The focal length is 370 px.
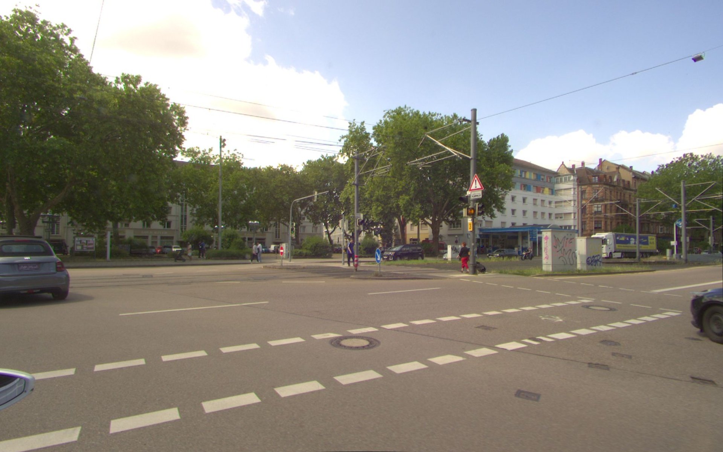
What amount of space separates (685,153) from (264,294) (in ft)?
334

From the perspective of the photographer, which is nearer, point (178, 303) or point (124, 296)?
point (178, 303)

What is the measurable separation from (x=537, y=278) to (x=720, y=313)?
10.6 m

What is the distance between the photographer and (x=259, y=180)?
68.4 metres

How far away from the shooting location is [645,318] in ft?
27.0

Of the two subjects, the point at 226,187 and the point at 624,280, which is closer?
the point at 624,280

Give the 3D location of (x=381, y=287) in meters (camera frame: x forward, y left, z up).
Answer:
(12.38, -0.65, -1.77)

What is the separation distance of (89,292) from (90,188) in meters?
38.1

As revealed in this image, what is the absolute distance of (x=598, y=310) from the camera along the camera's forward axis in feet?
30.2

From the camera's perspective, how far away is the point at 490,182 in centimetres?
4805

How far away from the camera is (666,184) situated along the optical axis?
75742 mm

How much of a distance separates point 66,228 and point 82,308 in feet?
263

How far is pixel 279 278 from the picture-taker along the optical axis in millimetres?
15060

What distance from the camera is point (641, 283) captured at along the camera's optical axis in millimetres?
16036

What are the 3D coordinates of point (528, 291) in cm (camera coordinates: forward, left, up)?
(1227, -554, -188)

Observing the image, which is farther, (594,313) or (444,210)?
(444,210)

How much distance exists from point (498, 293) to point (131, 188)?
98.6 ft

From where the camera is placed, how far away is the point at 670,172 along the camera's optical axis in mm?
75949

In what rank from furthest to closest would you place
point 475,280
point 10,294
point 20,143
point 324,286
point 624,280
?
point 20,143, point 624,280, point 475,280, point 324,286, point 10,294

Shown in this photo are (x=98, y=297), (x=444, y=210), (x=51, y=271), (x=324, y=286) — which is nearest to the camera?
(x=51, y=271)

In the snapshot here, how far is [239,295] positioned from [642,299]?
12.0m

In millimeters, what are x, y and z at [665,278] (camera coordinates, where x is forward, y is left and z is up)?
(18891, -15513, -2255)

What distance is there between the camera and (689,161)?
3115 inches
